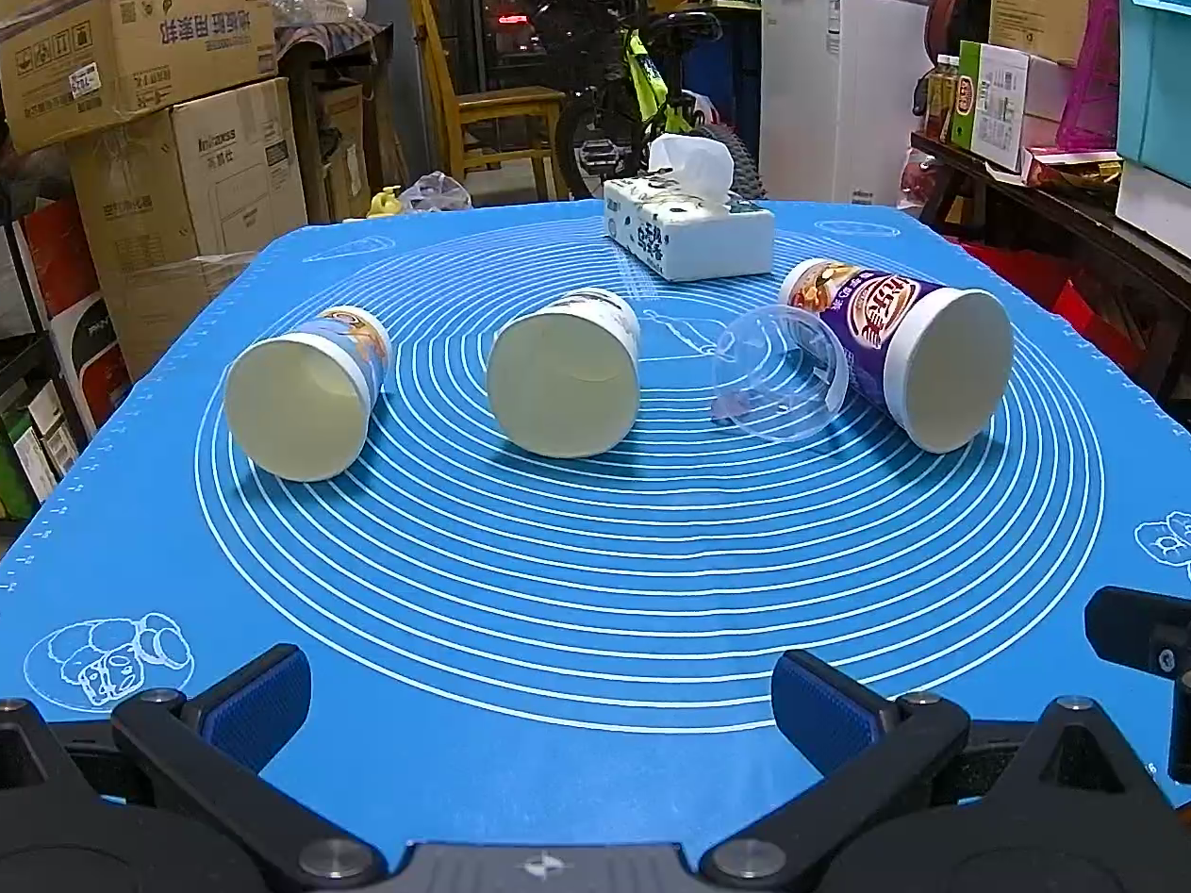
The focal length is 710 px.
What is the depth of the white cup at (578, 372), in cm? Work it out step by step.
Real span ≈ 6.6 cm
Edge pixels: (485, 374), (637, 372)
Apparent span = sqrt((637 - 485)^2 + (374 - 372)^2) = 152 px
Distance = focal length * real span / apparent span = 710 * 6.6 / 152 = 30.8 cm
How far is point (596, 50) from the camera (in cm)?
145.3
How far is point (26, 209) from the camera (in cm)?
86.9
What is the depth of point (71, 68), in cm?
69.7
